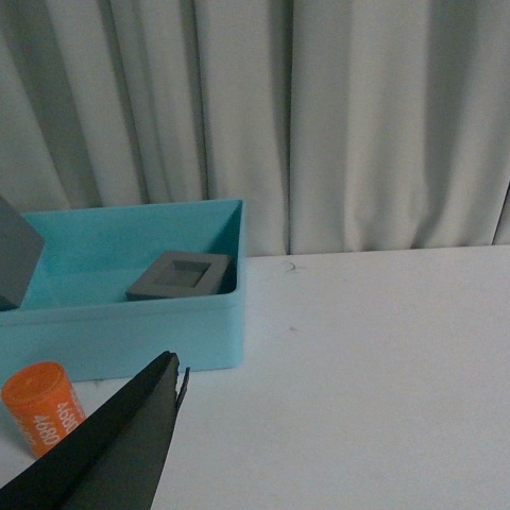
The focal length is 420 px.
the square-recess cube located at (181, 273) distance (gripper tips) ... 41 cm.
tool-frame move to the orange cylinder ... Left: 21 cm / down: 18 cm / forward: 15 cm.
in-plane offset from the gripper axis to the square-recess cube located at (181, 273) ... Left: 14 cm / down: 19 cm.
